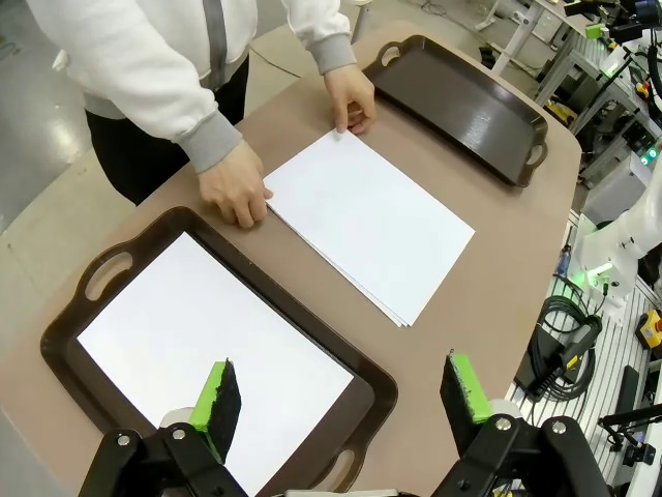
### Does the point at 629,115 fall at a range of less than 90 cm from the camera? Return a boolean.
False

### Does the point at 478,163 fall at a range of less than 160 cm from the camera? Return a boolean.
True

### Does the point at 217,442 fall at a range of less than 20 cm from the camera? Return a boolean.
True

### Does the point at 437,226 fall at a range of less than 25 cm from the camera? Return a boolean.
False

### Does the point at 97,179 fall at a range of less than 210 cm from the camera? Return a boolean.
True

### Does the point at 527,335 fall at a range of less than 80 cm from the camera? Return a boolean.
True

